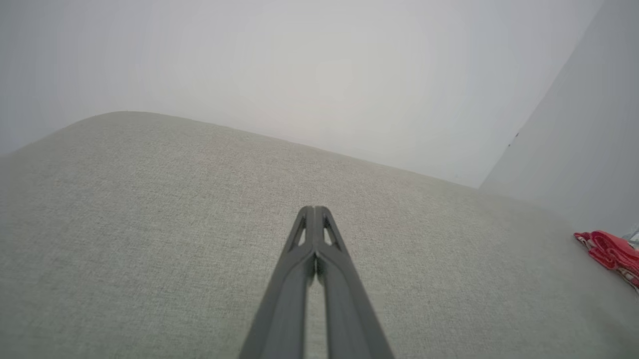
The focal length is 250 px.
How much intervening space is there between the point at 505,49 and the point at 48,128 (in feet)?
3.987

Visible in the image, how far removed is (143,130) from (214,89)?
252mm

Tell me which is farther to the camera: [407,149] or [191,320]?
[407,149]

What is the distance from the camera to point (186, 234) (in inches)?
9.18

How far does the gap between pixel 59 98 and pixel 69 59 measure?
0.380 ft

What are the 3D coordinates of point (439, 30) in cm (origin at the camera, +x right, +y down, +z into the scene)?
(28.2, -32.8, 56.4)

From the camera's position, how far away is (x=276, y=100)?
2.053 ft

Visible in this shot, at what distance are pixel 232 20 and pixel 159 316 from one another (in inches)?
22.58

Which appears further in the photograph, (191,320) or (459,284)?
(459,284)

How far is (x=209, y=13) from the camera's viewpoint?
526 millimetres

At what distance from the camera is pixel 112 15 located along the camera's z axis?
1.683 feet

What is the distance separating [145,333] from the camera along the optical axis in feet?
0.531

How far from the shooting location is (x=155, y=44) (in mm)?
548

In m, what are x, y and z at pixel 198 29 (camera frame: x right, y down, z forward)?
(-0.270, -0.317, 0.538)

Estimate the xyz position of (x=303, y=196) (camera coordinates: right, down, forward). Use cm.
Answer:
(-2.0, 3.5, 32.4)

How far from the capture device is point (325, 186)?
360 mm

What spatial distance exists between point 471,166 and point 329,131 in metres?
0.473

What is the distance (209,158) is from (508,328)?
1.361 feet

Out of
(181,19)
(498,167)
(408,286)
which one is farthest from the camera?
(498,167)

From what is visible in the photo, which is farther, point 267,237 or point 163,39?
point 163,39

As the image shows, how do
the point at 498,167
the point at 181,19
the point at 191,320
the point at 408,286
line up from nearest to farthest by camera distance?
the point at 191,320 → the point at 408,286 → the point at 181,19 → the point at 498,167

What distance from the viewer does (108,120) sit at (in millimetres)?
410

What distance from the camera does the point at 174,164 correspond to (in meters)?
0.325
